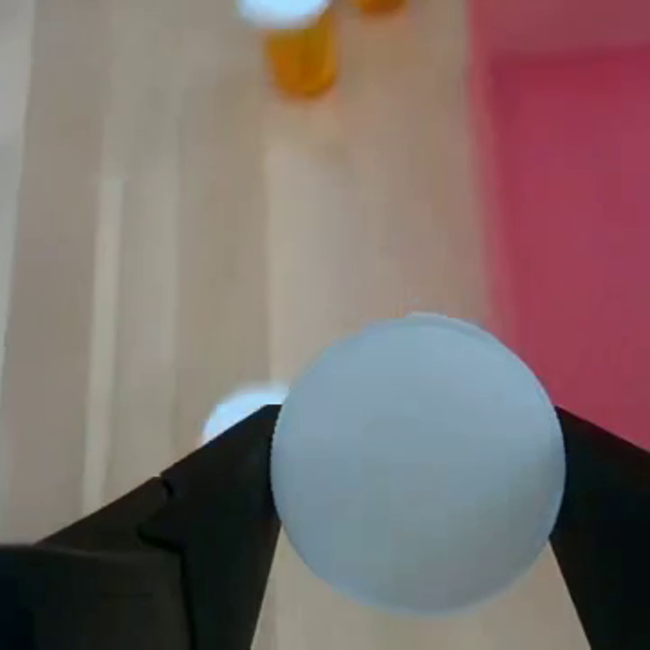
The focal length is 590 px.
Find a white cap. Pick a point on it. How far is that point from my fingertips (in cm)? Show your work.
Where the fingertips would meet: at (391, 432), depth ≈ 11.0 cm
White cap: at (417, 445), depth ≈ 8.7 cm
Forward = object depth - fingertip depth = 8.7 - 11.0 = -2.3 cm
Right of the fingertips ≈ 0.2 cm
Down from the fingertips ≈ -0.2 cm
Distance = sqrt(forward^2 + right^2 + down^2) = sqrt((-2.3)^2 + 0.2^2 + (-0.2)^2) = 2.3 cm
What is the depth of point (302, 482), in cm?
8.7
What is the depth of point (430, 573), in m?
0.087
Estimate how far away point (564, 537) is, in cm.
8.9
